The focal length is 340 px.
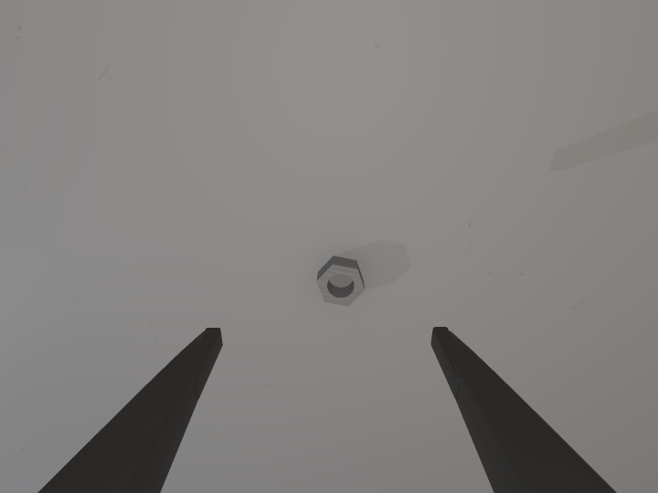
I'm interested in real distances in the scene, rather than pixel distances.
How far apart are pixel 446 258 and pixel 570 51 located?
0.122 meters

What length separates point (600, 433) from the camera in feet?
0.828

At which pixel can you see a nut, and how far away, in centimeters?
(337,292), 21.1 centimeters

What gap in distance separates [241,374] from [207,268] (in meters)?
0.085

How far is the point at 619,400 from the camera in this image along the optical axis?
0.791ft

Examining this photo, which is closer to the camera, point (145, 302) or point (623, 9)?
point (623, 9)

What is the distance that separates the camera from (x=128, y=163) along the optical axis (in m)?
0.195

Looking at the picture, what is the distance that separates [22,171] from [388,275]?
8.94 inches

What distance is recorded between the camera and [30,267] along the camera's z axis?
0.221 m

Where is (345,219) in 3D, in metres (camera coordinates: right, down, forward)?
(0.010, -0.016, 0.202)

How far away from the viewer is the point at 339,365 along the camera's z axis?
23.9 cm

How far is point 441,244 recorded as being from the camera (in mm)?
205

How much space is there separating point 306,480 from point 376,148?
0.270 metres

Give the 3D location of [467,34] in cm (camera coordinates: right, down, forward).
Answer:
(6.8, -10.5, 16.7)

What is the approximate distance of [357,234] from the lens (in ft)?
0.672

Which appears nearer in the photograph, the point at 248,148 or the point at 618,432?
the point at 248,148

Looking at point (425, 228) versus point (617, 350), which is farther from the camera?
point (617, 350)

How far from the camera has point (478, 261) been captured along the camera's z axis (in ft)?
0.683
